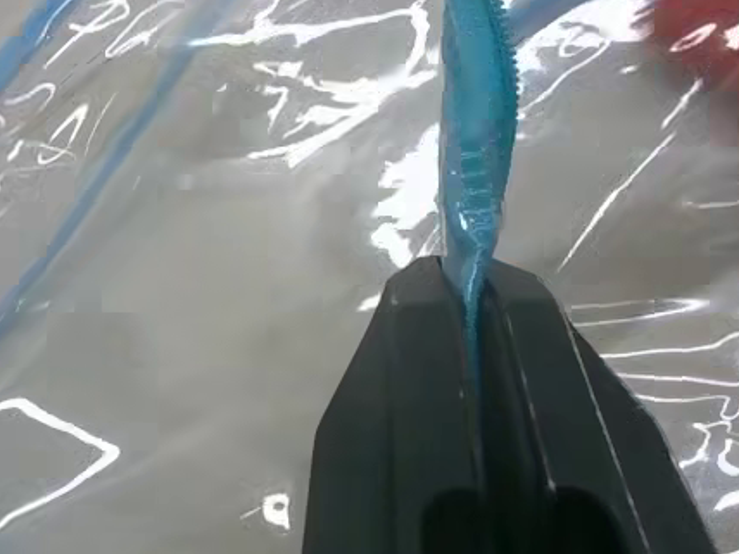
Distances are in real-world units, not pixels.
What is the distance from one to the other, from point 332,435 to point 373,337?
13 mm

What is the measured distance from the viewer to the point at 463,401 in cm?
6.5

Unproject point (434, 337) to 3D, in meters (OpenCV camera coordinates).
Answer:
(0.007, 0.006, 0.072)

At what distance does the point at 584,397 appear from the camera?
66mm

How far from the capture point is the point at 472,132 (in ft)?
0.280

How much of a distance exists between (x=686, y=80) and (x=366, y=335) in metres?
0.107

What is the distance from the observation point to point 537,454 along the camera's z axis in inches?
2.41

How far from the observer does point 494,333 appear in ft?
0.242

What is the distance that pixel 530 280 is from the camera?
79 mm

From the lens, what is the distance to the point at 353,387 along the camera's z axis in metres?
0.071

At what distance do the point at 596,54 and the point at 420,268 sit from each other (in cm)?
9.5

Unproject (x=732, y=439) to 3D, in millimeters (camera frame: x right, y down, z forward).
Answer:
(56, 25, 106)

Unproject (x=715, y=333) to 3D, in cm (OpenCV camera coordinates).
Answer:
(6.0, 1.0, 11.7)

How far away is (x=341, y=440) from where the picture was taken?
0.065 metres

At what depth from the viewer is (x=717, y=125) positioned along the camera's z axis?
0.444ft

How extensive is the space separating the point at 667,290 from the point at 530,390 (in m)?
0.072
